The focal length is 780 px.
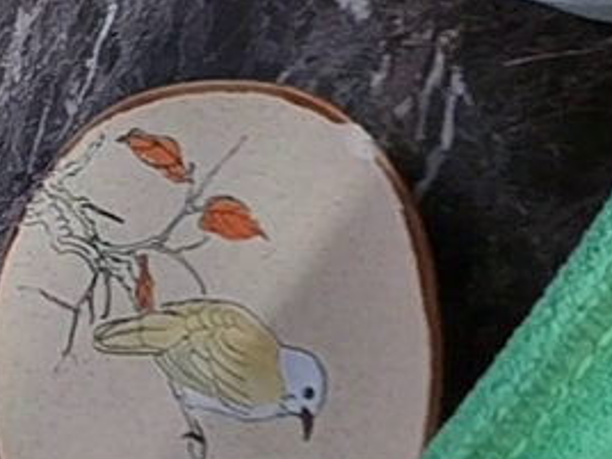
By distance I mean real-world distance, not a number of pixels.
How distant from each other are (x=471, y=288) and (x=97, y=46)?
20.3 cm

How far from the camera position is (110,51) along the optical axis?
12.89 inches

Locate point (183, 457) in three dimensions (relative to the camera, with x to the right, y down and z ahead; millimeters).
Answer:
(-42, 79, 260)

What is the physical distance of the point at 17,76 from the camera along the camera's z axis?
364 mm

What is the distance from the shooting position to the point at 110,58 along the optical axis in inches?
12.86

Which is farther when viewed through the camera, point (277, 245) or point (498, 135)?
point (277, 245)

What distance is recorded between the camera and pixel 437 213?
236mm

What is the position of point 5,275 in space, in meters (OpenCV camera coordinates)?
(-0.122, 0.018, 0.303)

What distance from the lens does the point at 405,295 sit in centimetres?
21.0

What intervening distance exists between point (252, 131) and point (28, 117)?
0.495 feet

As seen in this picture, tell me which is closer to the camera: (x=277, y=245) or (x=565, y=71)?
(x=565, y=71)

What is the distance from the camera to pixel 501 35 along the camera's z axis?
0.765 ft

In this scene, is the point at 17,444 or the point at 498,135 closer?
the point at 498,135

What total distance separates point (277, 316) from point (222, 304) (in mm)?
23

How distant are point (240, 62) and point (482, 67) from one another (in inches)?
3.71

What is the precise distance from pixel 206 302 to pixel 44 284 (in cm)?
8.1

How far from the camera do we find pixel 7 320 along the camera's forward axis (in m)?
0.30

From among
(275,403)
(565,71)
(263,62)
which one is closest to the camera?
(565,71)

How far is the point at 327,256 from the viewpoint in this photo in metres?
0.24

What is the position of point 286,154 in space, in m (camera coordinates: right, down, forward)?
(-0.006, -0.024, 0.249)

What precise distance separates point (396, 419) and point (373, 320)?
0.03m

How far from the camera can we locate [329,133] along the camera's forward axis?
0.23m

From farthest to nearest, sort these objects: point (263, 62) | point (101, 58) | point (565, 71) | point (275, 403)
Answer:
point (101, 58) > point (263, 62) > point (275, 403) > point (565, 71)
